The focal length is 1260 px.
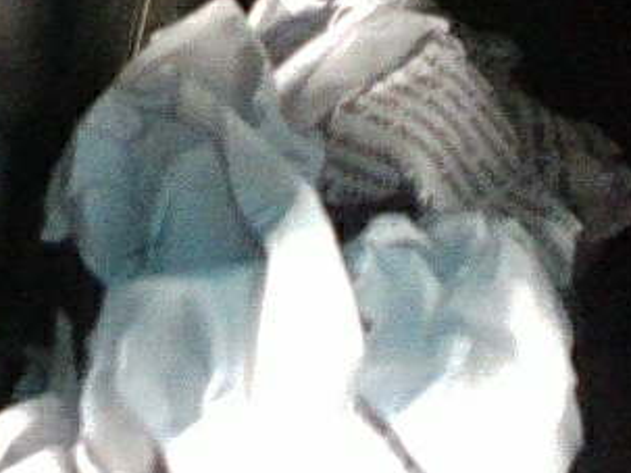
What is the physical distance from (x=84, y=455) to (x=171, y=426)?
16 millimetres

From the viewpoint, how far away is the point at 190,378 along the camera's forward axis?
0.121 meters

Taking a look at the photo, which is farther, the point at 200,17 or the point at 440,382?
the point at 200,17

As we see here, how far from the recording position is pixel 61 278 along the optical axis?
157 mm

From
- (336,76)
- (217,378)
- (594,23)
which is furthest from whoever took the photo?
(594,23)

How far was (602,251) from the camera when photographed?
0.203 metres

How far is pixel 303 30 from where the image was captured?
7.54 inches

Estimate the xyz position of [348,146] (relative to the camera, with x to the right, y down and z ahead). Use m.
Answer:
(0.004, -0.012, 0.165)

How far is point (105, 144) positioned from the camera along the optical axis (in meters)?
0.140

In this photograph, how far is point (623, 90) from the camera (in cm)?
21.3

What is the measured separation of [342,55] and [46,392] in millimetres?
63

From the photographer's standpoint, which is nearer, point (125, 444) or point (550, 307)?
point (125, 444)

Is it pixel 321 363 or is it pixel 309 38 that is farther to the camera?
pixel 309 38

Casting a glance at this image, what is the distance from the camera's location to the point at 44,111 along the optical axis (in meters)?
0.150

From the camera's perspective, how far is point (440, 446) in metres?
0.133

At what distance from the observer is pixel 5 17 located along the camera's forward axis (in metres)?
0.118

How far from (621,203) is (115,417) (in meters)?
0.095

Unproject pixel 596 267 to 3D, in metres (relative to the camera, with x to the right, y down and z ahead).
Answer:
(0.043, 0.005, 0.202)

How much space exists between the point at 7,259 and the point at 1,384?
2.3cm

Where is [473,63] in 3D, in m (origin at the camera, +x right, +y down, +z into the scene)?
(0.023, -0.026, 0.192)

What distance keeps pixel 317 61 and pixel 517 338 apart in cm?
5.9

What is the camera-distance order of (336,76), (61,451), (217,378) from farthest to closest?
(336,76) > (61,451) > (217,378)

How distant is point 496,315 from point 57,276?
0.055 m
